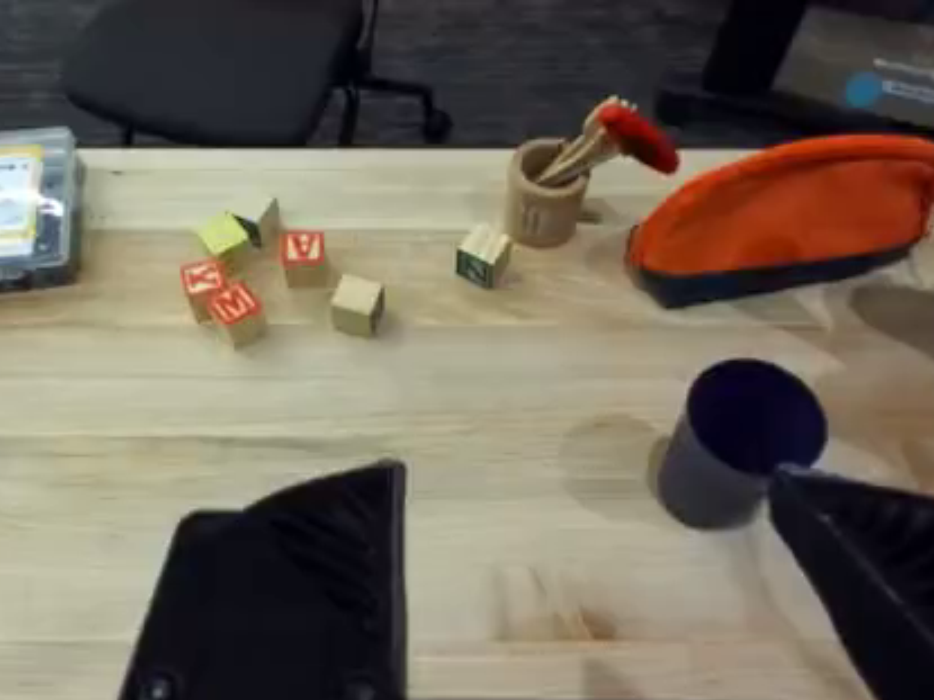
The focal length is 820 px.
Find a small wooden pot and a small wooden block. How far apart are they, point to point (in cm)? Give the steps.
Small wooden pot: at (541, 210), depth ≈ 60.2 cm
Small wooden block: at (482, 257), depth ≈ 59.5 cm
Gap across the image ≈ 5.7 cm
Depth gap = 60.2 - 59.5 = 0.7 cm
Straight-line distance = sqrt(gap across the image^2 + depth gap^2) = sqrt(5.7^2 + 0.7^2) = 5.7 cm
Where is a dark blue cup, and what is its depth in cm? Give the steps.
Pixel: (752, 428)
Edge pixels: (662, 500), (800, 381)
Size in the image = sqrt((800 - 662)^2 + (500 - 381)^2) = 182 px
Real size ≈ 11.0 cm
Depth = focal length * real size / size in the image = 820 * 11.0 / 182 = 49.6 cm
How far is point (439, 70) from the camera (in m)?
2.009
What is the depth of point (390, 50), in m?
2.040
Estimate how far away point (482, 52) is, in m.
2.044
